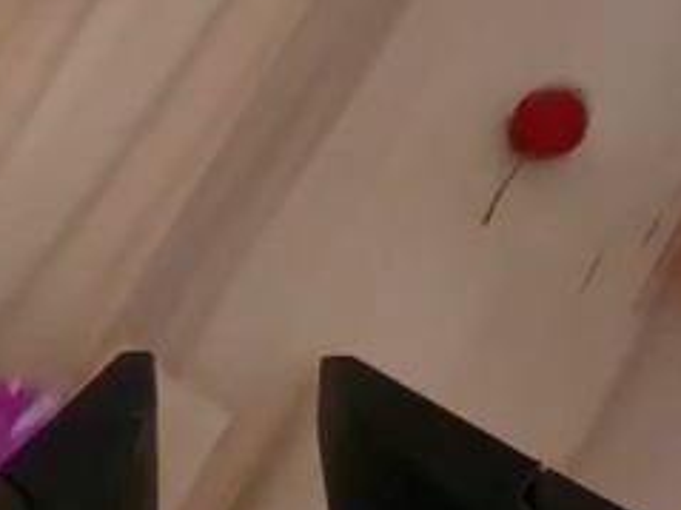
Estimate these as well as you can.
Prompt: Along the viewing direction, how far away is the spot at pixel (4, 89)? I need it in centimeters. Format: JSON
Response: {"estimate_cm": 28.0}

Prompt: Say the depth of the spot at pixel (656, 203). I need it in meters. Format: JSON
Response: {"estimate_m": 0.315}

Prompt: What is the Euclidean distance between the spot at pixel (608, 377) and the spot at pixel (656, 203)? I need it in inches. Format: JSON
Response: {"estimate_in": 2.3}

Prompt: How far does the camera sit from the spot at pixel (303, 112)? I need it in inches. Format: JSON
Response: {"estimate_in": 11.7}

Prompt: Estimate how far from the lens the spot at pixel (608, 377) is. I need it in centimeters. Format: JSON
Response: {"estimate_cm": 30.2}

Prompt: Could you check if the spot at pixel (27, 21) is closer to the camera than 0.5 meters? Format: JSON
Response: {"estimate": true}

